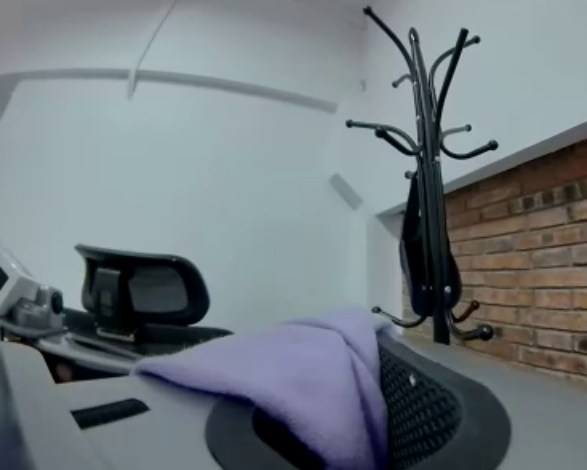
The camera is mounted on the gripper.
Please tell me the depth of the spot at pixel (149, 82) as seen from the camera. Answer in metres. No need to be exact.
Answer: 1.2 metres
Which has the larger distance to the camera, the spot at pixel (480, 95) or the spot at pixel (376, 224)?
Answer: the spot at pixel (376, 224)
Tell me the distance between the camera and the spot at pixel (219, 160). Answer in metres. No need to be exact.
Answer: 1.3 metres
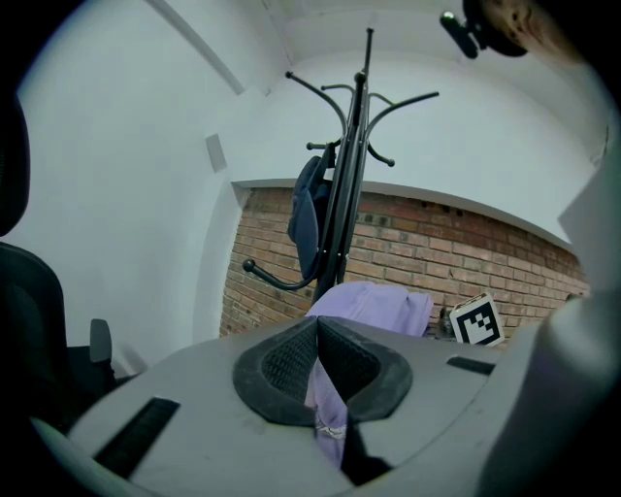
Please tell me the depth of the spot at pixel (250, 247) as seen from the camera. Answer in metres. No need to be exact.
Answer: 0.8 metres
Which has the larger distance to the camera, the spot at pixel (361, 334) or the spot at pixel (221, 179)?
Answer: the spot at pixel (221, 179)
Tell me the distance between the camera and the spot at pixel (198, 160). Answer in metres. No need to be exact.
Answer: 0.7 metres
